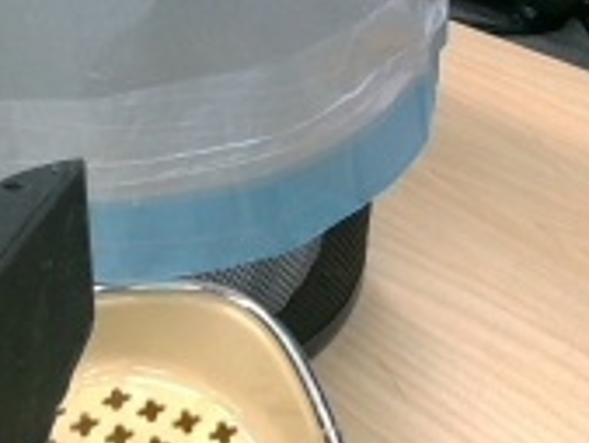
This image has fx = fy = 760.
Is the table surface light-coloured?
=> Yes, the table has a light wood-like surface.
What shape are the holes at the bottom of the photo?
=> They are shaped like small crosses or four-petalled flowers.
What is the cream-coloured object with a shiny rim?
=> It looks like a basket or colander with a perforated bottom.
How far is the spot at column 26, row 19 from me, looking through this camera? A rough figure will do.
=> Around 0.18 metres.
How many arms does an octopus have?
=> An octopus has eight arms.
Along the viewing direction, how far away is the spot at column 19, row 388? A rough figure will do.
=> Roughly 0.08 metres.
